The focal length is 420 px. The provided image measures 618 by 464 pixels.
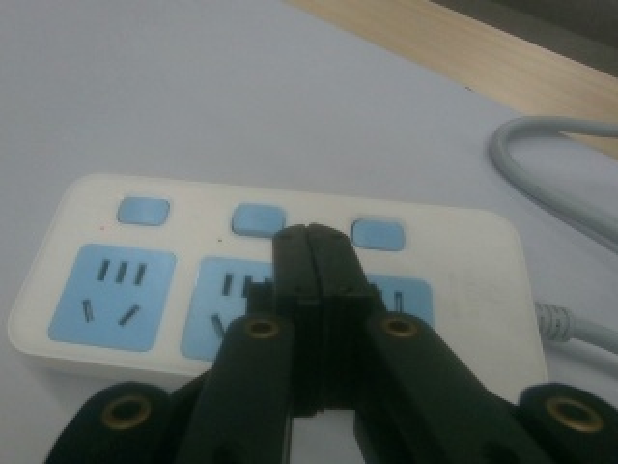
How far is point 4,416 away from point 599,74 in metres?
0.37

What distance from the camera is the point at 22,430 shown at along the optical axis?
0.13 m

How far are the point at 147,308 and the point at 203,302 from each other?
1.8cm

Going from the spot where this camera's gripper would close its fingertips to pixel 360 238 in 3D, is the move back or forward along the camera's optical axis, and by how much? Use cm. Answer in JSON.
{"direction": "forward", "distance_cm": 3.6}

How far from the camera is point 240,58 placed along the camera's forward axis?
0.24 m

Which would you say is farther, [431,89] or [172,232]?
[431,89]

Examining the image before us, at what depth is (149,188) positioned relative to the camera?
15.2 cm

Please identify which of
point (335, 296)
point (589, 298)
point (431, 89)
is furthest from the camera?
point (431, 89)

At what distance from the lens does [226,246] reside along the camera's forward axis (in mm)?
142

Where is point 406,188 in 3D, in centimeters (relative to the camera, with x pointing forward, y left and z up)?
(19.9, -4.5, 2.0)

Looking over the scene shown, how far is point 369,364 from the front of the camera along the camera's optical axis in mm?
73

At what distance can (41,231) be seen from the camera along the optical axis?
16.9cm

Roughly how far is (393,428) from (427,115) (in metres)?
0.19

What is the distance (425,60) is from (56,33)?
0.757 feet

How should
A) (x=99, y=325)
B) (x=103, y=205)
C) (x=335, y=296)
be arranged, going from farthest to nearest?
1. (x=103, y=205)
2. (x=99, y=325)
3. (x=335, y=296)

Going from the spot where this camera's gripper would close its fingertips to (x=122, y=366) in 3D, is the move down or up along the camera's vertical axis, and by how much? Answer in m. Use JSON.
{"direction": "down", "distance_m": 0.031}

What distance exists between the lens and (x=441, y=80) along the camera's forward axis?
24.1 cm

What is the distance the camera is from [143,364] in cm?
12.0

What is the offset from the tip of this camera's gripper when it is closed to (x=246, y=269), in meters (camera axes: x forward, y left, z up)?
(0.025, 0.019, -0.004)

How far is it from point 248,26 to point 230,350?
238mm

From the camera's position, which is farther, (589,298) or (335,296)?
(589,298)

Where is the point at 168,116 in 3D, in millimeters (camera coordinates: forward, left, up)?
(210, 72, 59)

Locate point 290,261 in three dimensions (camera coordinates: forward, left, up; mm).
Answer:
(93, 4, -7)

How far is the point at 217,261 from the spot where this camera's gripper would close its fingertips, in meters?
0.04

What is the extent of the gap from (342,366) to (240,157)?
0.14 m

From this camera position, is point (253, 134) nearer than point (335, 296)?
No

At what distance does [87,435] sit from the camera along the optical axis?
5.0cm
